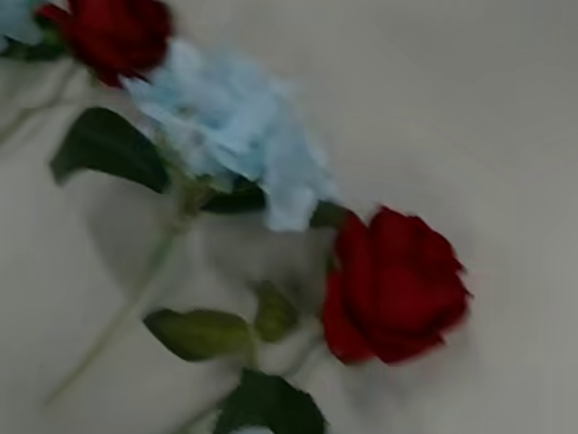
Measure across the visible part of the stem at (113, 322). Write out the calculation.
Real size ≈ 16.1 cm
Opposite edges: (59, 398), (185, 224)
Size in pixels = √((185 - 59)² + (398 - 224)²) = 215 px
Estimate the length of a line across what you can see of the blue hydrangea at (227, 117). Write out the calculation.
Real size ≈ 12.7 cm
Opposite edges: (170, 50), (310, 215)
Size in pixels = √((310 - 170)² + (215 - 50)²) = 216 px
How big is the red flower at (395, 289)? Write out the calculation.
Real size ≈ 8.3 cm
Opposite edges: (395, 212), (395, 361)
Size in pixels = 361 - 212 = 149 px
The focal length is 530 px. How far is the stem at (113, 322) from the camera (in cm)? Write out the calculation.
Distance = focal length × real size / size in pixels = 530 × 16.1 / 215 = 39.7 cm
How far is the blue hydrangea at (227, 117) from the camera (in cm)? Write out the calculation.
Distance = focal length × real size / size in pixels = 530 × 12.7 / 216 = 31.2 cm
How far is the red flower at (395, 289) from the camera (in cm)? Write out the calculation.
Distance = focal length × real size / size in pixels = 530 × 8.3 / 149 = 29.5 cm
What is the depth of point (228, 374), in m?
0.355
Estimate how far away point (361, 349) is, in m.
0.284
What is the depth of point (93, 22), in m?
0.370
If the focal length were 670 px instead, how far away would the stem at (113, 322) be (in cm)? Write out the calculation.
Distance = focal length × real size / size in pixels = 670 × 16.1 / 215 = 50.2 cm
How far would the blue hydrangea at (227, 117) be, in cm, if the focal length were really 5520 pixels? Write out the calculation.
Distance = focal length × real size / size in pixels = 5520 × 12.7 / 216 = 324.6 cm
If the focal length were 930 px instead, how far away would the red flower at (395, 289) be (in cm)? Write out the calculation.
Distance = focal length × real size / size in pixels = 930 × 8.3 / 149 = 51.8 cm
